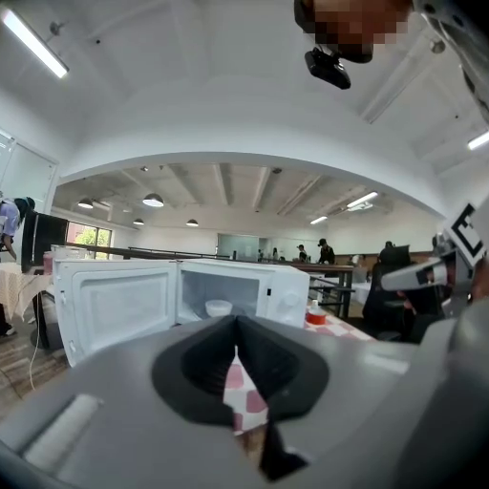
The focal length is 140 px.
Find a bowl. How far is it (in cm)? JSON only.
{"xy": [219, 308], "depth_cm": 48.0}
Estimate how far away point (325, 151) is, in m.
1.363
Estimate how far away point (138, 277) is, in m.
0.346
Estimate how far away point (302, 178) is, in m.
3.842
